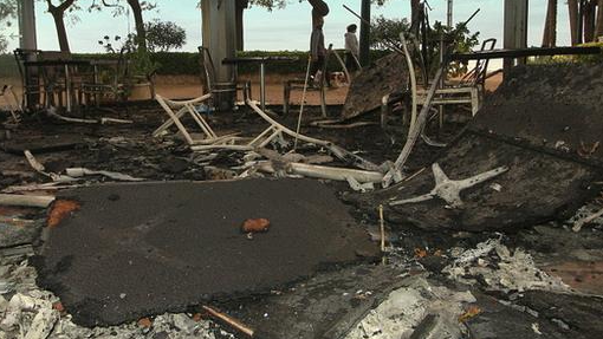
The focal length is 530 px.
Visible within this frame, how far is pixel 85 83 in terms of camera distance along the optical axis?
10.2m

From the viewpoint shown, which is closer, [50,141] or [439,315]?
[439,315]

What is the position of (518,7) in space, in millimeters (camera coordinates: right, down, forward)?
(4109, -3094, 10577)

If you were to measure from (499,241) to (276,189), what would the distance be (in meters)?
1.44

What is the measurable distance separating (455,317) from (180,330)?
1.09 m

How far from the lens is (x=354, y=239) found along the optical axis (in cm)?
303

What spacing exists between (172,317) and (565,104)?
9.80 ft

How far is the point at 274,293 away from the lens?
2.42m

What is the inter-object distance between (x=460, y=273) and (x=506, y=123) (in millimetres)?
1735

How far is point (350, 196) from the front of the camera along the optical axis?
12.3 ft

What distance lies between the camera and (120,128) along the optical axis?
8351mm

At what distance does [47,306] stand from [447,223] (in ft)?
7.28

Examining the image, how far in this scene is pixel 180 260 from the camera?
2708 millimetres

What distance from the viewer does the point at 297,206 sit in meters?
3.44

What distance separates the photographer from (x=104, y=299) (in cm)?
232

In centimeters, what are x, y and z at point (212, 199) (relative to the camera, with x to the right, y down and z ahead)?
(-60, 20, 349)

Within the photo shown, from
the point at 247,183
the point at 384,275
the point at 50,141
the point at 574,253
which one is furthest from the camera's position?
the point at 50,141

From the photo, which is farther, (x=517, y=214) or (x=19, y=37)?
(x=19, y=37)

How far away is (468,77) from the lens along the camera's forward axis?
7463 mm

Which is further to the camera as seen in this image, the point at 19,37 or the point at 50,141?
the point at 19,37

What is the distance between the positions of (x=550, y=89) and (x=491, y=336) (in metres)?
2.55

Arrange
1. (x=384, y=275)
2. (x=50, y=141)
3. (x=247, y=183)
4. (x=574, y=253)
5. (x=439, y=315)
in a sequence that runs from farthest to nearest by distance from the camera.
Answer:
1. (x=50, y=141)
2. (x=247, y=183)
3. (x=574, y=253)
4. (x=384, y=275)
5. (x=439, y=315)

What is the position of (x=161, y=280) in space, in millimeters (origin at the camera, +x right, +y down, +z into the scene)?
(-669, 528, 2491)
